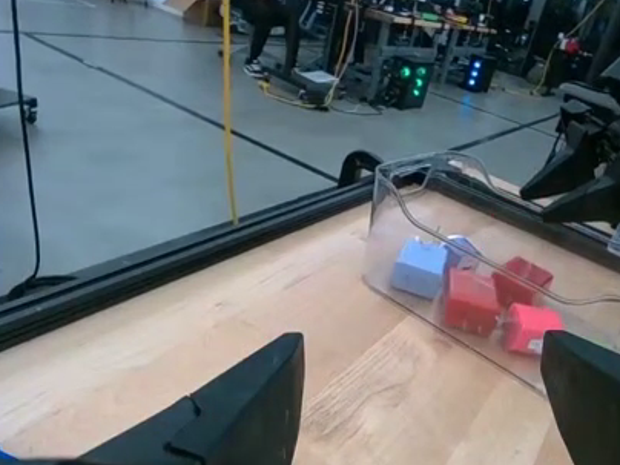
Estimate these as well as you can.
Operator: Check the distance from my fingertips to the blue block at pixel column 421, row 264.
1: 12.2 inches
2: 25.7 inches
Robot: 1
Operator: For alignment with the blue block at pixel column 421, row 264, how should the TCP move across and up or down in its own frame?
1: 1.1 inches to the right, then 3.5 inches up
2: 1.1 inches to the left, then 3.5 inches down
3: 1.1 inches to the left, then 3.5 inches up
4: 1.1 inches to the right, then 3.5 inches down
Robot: 4
